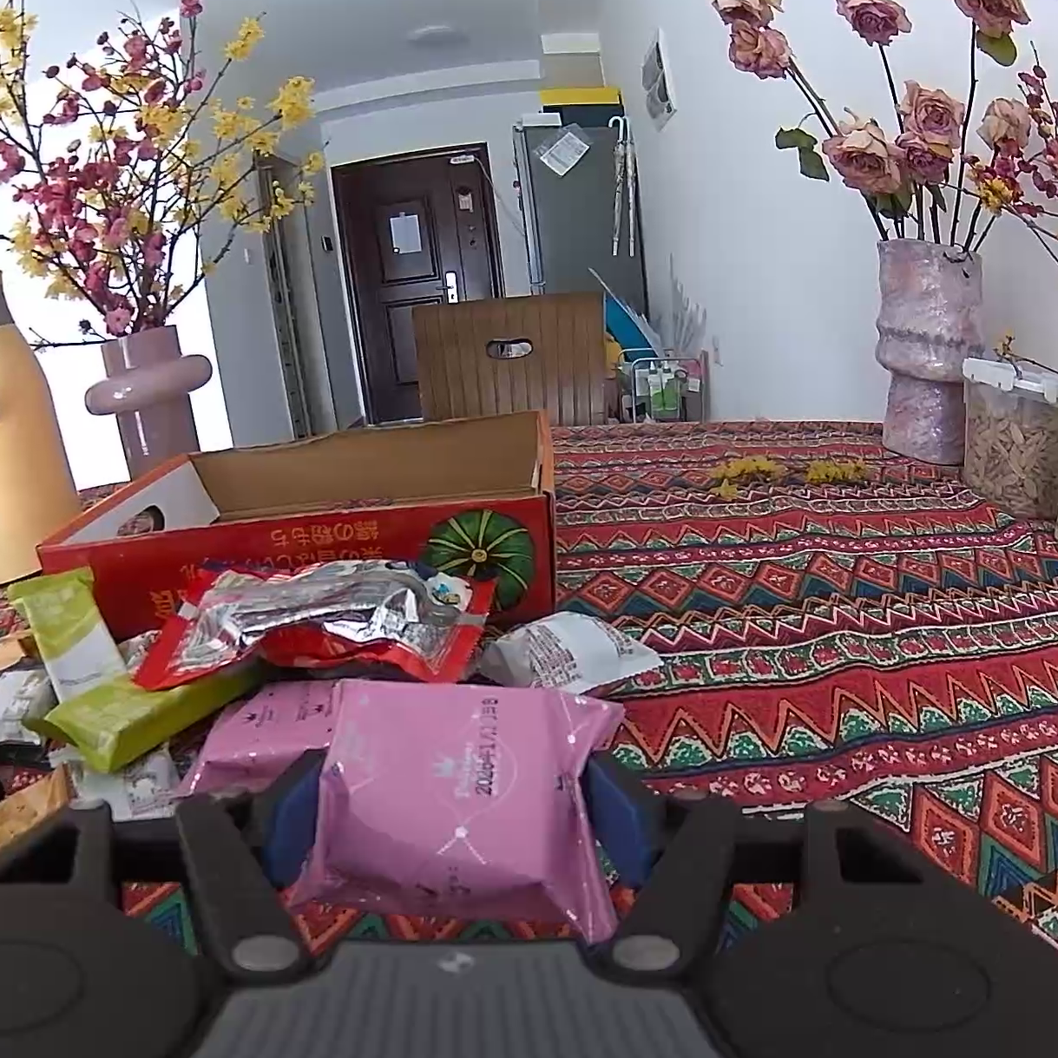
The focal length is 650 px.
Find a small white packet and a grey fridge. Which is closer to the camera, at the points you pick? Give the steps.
Small white packet: pixel (575, 653), depth ~ 25.7 cm
Grey fridge: pixel (569, 214), depth ~ 263.6 cm
Compare the depths: 25.7 < 263.6
Closer: small white packet
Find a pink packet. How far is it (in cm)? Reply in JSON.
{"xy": [454, 810], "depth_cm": 12.2}
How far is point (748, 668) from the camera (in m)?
0.28
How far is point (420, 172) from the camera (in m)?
3.95
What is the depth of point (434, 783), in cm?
12.7
